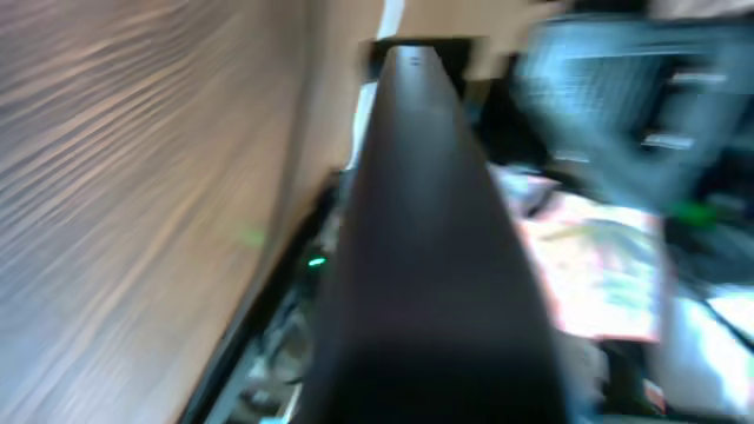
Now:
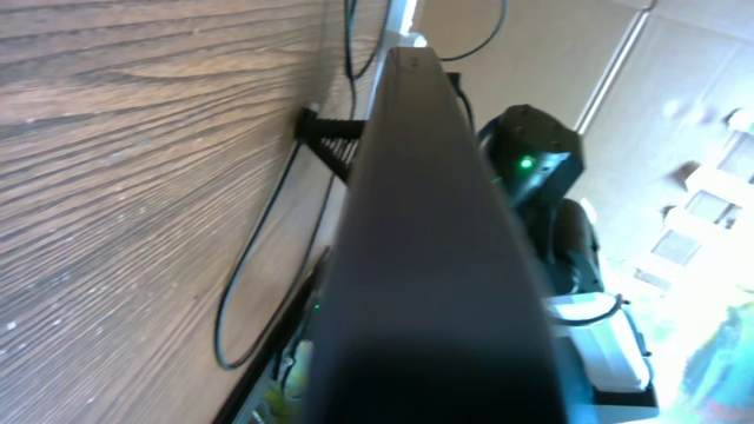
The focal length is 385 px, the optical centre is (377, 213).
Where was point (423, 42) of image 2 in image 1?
out of view
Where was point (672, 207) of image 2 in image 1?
out of view
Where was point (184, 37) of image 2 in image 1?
out of view
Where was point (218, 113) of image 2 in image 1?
out of view
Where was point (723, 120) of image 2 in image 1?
out of view
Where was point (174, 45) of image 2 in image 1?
out of view
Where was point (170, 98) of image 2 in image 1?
out of view
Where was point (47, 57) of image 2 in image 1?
out of view
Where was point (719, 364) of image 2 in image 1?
out of view
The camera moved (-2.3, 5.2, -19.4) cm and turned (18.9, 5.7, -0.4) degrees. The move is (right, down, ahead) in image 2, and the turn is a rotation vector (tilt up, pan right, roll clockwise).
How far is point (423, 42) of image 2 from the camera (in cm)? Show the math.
Same point in image 1: out of view, so can't triangulate
Estimated depth ≈ 56.8 cm
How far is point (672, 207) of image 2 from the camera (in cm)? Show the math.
Same point in image 1: out of view, so can't triangulate
Estimated depth ≈ 93.9 cm
